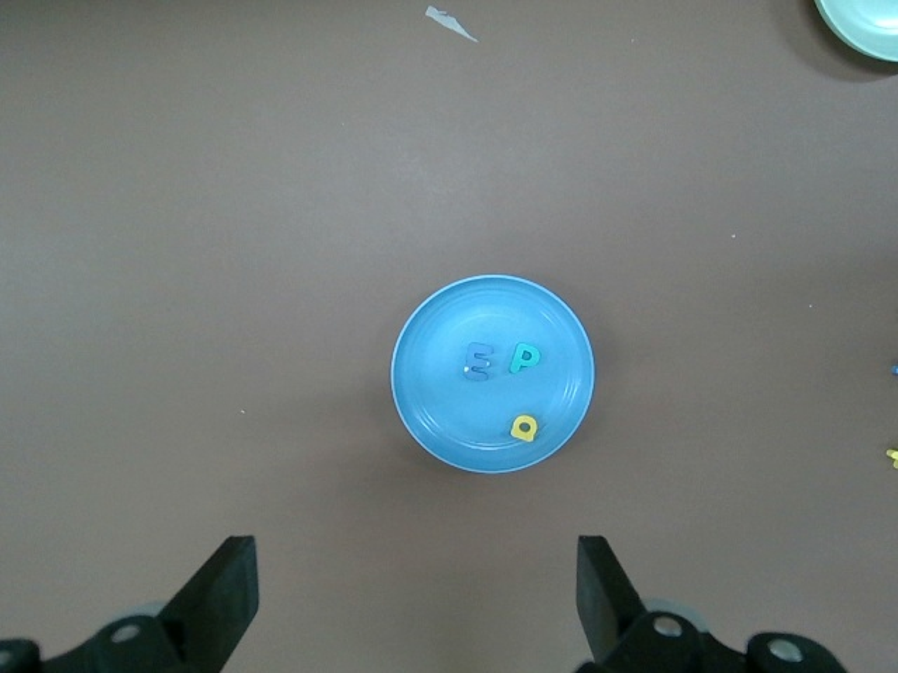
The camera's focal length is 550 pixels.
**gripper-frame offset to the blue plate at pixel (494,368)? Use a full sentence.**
In gripper coordinates, the offset from the fingertips to the blue plate at pixel (494,368) is 51 mm to the right, 4 mm up and 381 mm forward.

